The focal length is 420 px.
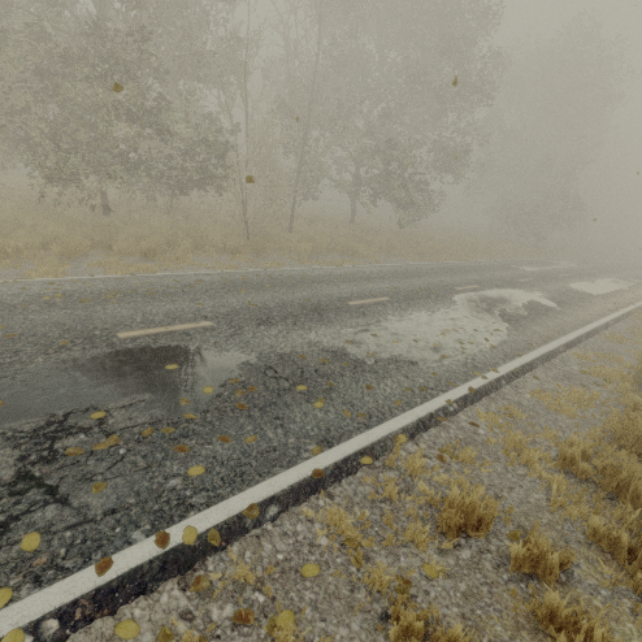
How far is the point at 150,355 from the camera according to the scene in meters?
5.70

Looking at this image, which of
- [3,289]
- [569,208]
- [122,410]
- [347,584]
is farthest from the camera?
[569,208]

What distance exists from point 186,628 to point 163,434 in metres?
1.89

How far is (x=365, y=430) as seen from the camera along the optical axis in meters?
4.88

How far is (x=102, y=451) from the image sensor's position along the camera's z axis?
3858 millimetres

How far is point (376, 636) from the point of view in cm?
278

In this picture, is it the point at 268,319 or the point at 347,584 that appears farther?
the point at 268,319

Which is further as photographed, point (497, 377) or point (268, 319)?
point (268, 319)

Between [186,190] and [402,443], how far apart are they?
14404 mm

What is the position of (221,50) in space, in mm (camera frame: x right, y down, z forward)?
(-3398, -9336, 14817)

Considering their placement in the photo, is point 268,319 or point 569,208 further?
point 569,208

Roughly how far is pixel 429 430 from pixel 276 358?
243 centimetres

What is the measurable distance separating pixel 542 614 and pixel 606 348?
359 inches

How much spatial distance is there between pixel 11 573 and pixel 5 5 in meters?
16.6

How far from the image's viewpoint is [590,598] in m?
3.27

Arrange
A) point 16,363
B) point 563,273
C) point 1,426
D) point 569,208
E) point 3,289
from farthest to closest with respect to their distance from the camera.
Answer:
point 569,208, point 563,273, point 3,289, point 16,363, point 1,426

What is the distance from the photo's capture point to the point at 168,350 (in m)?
5.93

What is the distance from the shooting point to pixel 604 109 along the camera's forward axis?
106 ft

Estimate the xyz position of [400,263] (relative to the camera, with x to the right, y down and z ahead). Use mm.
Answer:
(3459, -2440, 17755)

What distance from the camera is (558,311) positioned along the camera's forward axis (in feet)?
40.6

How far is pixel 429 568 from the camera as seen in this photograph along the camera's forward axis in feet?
10.9
